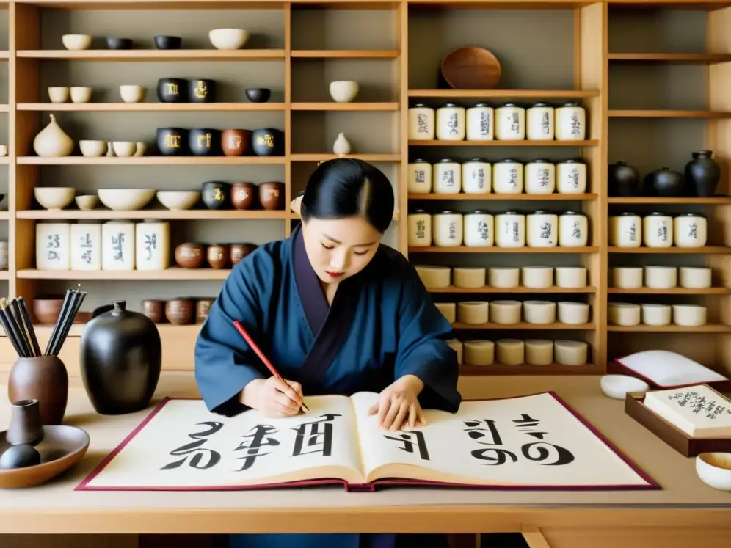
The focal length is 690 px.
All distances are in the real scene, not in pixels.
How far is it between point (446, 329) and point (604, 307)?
1950 millimetres

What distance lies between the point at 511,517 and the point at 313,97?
3.04 m

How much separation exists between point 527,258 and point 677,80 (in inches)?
50.4

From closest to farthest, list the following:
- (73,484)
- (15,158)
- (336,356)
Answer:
1. (73,484)
2. (336,356)
3. (15,158)

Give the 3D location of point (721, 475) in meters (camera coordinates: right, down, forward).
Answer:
(0.64, 0.36, 1.24)

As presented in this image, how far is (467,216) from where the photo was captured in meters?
3.63

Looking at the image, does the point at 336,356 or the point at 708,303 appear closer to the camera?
the point at 336,356

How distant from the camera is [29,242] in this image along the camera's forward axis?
12.2ft

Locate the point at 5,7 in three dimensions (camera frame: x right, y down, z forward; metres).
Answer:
(-1.89, -1.40, 3.65)

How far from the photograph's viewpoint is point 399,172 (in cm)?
363

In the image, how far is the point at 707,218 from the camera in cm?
388

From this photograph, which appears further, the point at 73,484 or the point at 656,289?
the point at 656,289

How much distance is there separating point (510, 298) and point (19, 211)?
2669mm

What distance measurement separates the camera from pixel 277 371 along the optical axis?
1.75 m

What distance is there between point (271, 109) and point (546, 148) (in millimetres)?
1532

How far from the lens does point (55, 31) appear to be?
3.79 meters

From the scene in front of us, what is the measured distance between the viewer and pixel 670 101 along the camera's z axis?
3.86 m

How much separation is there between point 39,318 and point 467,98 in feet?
8.39

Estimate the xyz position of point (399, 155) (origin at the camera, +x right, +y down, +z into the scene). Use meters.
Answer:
(0.18, -0.61, 3.57)

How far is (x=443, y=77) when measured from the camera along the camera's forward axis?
372 centimetres

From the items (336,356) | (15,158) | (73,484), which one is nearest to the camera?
(73,484)

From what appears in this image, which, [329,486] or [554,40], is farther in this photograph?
[554,40]

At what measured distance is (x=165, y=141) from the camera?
141 inches
